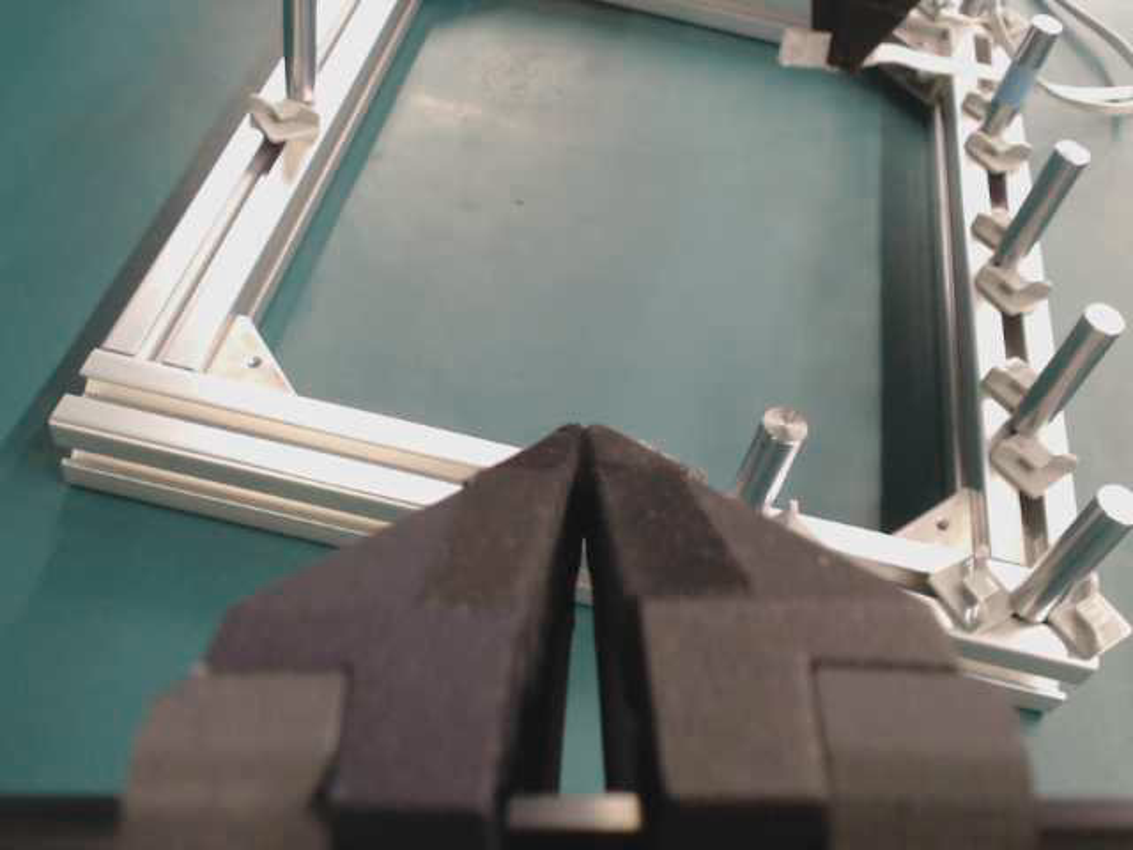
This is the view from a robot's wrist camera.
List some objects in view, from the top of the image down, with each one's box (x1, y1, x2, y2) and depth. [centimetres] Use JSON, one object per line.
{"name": "silver aluminum frame", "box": [50, 0, 1098, 710], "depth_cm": 32.6}
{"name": "silver metal rod", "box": [283, 0, 317, 104], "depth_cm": 39.5}
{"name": "silver metal rod", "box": [981, 14, 1062, 136], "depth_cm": 45.3}
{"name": "metal clamp bracket", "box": [963, 92, 1032, 174], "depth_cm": 45.7}
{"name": "metal clamp bracket", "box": [250, 94, 320, 145], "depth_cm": 40.4}
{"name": "silver metal rod", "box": [991, 140, 1091, 269], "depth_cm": 37.9}
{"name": "metal clamp bracket", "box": [975, 264, 1053, 315], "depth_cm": 40.6}
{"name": "silver metal rod", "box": [1011, 303, 1124, 436], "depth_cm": 32.6}
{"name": "silver metal rod", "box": [733, 407, 809, 508], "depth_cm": 28.1}
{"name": "metal clamp bracket", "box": [990, 434, 1078, 499], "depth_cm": 35.4}
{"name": "silver metal rod", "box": [1011, 485, 1133, 622], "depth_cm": 27.9}
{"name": "metal clamp bracket", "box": [928, 554, 1013, 630], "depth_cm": 31.7}
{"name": "metal clamp bracket", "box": [1048, 583, 1133, 657], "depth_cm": 31.6}

